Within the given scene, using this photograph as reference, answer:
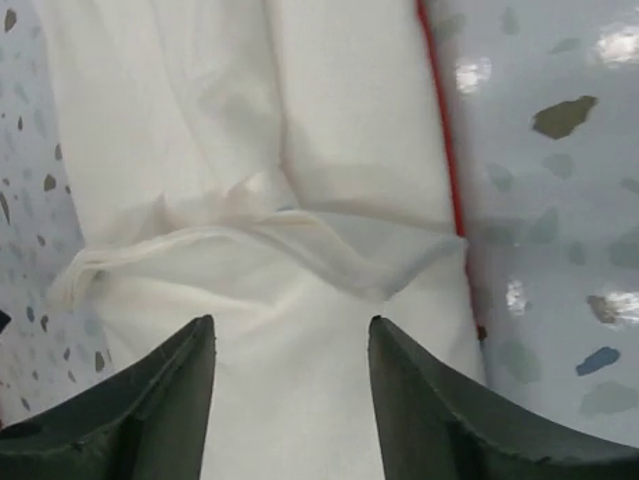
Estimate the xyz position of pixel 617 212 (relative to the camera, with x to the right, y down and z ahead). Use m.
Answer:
(0.095, -0.008, 0.178)

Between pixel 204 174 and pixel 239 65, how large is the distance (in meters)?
0.050

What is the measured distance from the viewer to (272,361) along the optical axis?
24.9 cm

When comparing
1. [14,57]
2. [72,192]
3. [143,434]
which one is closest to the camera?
[143,434]

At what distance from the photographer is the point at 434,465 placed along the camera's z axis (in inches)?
3.15

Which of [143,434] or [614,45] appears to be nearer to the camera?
[143,434]

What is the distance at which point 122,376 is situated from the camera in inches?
3.89

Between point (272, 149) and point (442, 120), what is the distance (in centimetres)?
7.7

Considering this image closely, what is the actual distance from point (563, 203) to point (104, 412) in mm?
161

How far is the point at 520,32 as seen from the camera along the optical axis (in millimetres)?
182

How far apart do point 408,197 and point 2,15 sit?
1.014 feet

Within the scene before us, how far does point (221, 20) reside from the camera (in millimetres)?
225

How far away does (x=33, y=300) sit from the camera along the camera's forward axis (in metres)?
0.428

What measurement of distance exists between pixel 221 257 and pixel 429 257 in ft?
0.323

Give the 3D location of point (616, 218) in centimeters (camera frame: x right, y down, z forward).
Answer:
(9.5, -0.7, 17.8)

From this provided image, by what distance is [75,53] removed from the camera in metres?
0.300

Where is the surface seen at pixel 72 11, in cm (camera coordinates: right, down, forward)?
(-13.6, -12.5, 29.7)

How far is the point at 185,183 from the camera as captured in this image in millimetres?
263

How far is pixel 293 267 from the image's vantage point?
9.15 inches

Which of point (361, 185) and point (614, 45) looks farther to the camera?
point (361, 185)

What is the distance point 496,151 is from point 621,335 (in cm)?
7.5

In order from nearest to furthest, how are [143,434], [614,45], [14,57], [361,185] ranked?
[143,434], [614,45], [361,185], [14,57]
